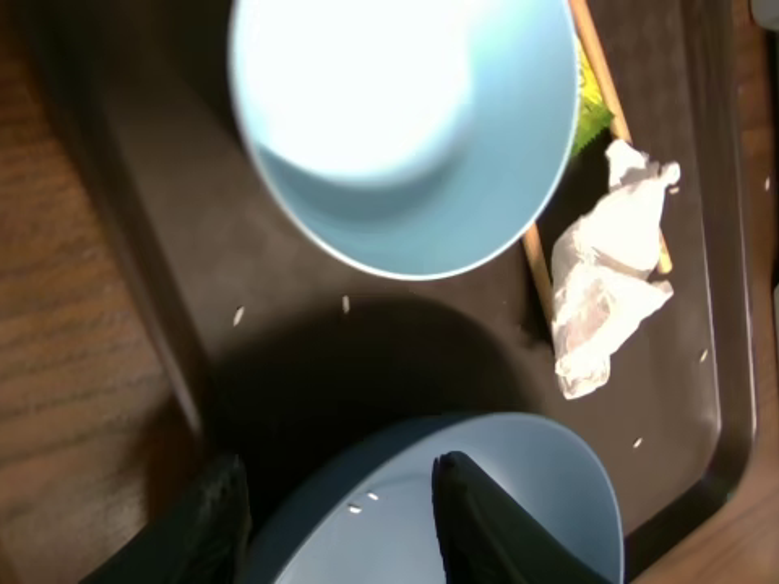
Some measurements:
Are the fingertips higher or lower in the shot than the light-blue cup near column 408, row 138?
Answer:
Lower.
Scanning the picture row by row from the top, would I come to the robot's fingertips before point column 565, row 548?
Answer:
Yes.
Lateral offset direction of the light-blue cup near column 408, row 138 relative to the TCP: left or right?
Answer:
Right.
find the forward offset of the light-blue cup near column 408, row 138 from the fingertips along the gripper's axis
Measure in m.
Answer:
About 0.142m.
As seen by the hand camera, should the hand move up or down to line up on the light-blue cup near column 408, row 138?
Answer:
Up.
